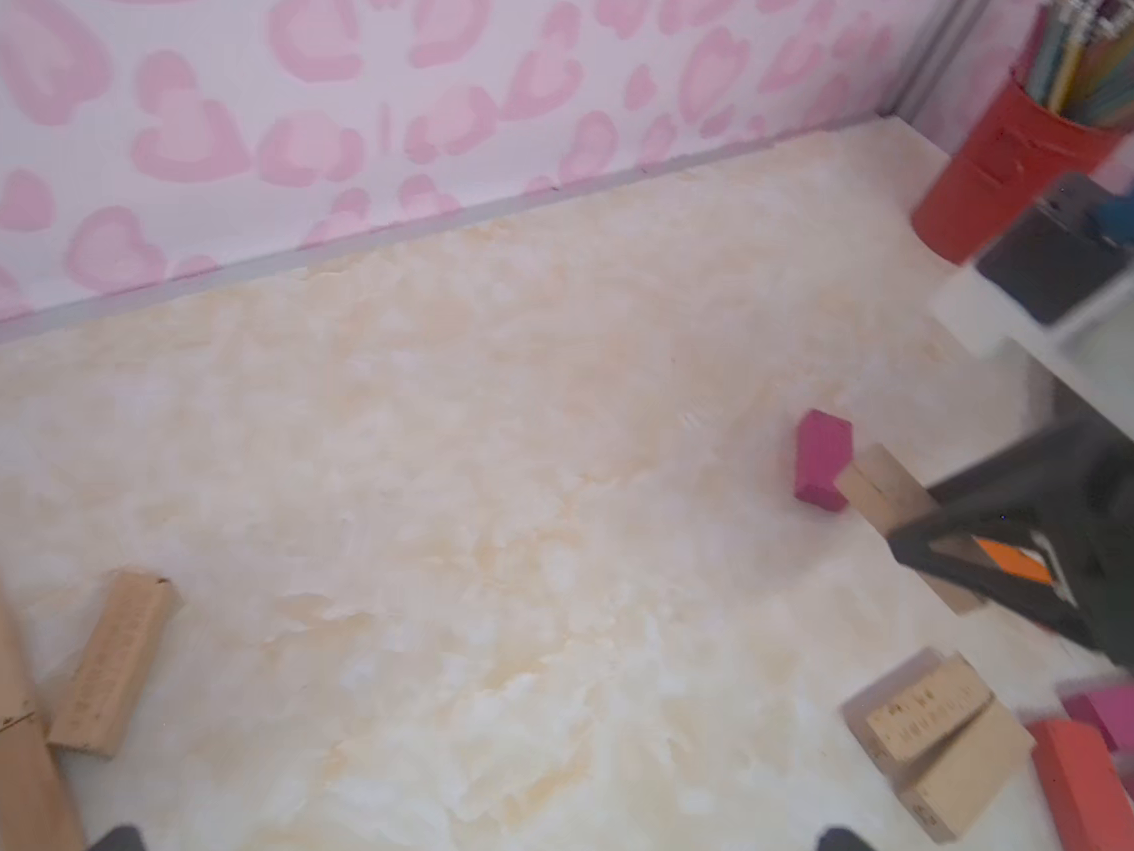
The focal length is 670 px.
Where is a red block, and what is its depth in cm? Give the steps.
Position in the image: (1095, 823)
Edge pixels: (1050, 808), (1120, 784)
Size in pixels = √((1120 - 1050)² + (808 - 784)²) = 74 px
True size ≈ 3.5 cm
Distance = focal length · true size / size in pixels = 670 · 3.5 / 74 = 31.7 cm
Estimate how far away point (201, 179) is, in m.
0.427
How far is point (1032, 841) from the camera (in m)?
0.319
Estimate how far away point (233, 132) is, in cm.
41.6
